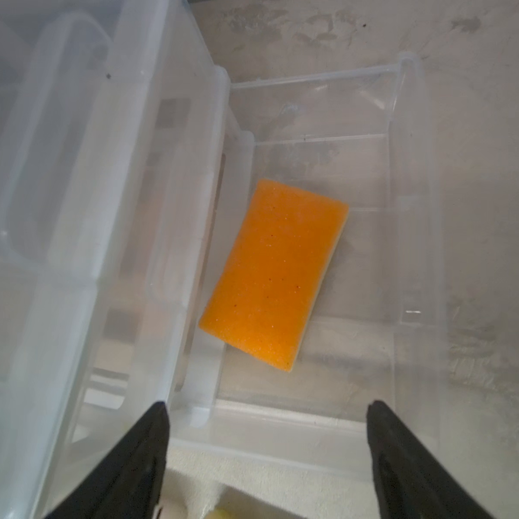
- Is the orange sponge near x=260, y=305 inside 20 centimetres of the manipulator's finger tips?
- yes
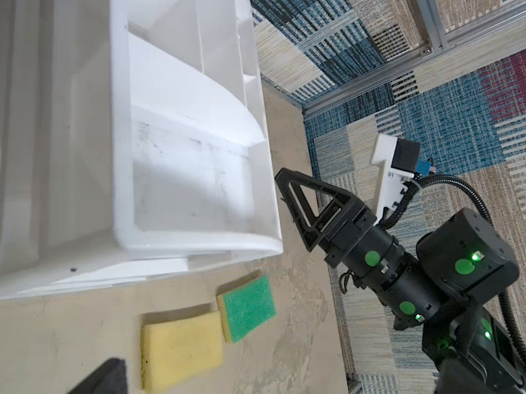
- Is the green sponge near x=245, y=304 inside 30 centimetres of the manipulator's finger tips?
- no
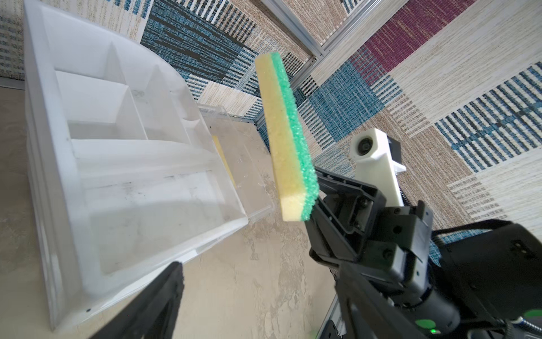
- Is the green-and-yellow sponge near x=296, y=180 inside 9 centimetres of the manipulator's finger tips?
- yes
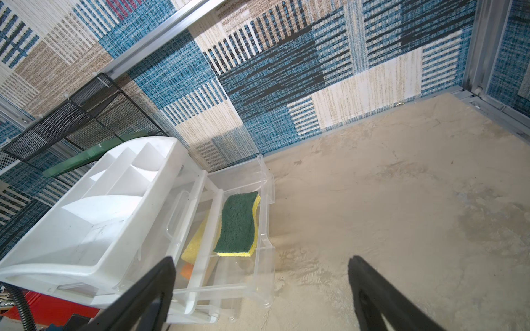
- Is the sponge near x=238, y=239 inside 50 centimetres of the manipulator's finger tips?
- yes
